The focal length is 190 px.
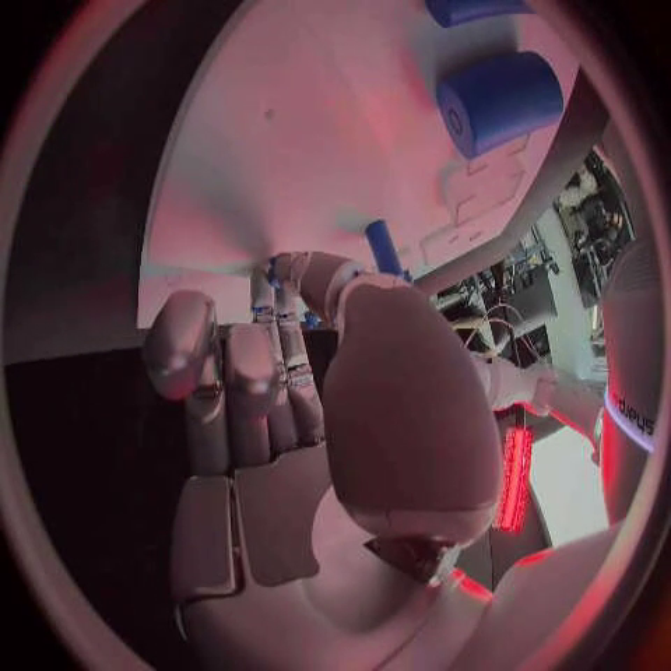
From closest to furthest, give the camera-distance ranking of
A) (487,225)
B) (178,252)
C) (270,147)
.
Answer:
(270,147)
(178,252)
(487,225)

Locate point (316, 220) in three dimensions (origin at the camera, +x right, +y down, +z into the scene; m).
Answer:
(-0.009, -0.057, 0.110)

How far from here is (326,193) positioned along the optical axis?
0.09 metres

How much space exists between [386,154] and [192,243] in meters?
0.12

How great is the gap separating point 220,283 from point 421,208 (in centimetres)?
17.4

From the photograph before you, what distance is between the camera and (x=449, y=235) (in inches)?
7.44

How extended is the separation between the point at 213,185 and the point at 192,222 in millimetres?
22

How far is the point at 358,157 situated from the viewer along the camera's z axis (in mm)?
79

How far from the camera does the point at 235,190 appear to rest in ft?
0.23

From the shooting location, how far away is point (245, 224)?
91 millimetres

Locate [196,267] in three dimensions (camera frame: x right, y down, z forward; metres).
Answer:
(-0.090, -0.036, 0.104)

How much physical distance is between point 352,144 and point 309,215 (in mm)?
43

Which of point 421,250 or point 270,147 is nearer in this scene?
point 270,147

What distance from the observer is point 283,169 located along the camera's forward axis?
0.238 feet

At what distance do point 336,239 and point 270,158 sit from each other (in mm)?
75

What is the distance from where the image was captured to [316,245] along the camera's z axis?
13.2 centimetres

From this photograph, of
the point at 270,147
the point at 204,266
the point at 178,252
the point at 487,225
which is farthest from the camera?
the point at 487,225

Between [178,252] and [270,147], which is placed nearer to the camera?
[270,147]

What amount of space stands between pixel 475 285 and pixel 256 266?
1.53m

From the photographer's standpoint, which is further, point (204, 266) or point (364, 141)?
point (204, 266)

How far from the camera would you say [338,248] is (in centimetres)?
14.5

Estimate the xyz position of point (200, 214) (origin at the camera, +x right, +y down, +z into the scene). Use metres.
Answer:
(-0.065, -0.047, 0.073)

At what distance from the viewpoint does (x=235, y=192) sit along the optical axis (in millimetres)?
72
